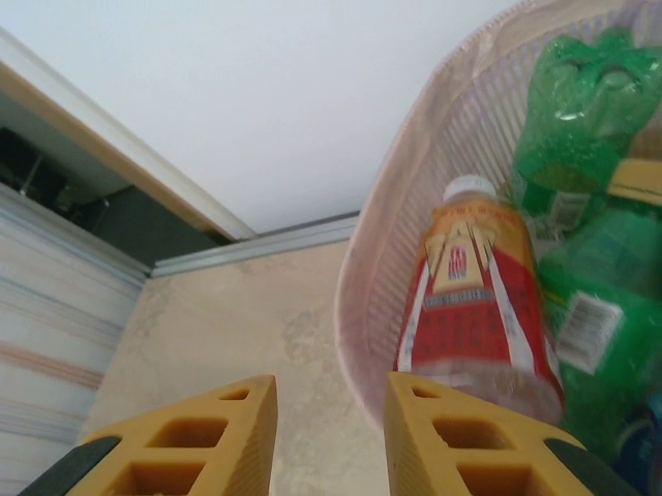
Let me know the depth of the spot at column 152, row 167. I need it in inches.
29.0 inches.
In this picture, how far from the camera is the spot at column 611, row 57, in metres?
0.198 metres.
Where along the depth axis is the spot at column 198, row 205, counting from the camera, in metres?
0.813 metres.
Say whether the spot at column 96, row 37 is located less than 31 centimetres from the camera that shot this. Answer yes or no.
No.
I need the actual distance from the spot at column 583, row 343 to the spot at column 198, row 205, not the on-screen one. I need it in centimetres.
74.9 centimetres.
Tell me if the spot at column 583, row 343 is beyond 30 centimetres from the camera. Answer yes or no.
No.
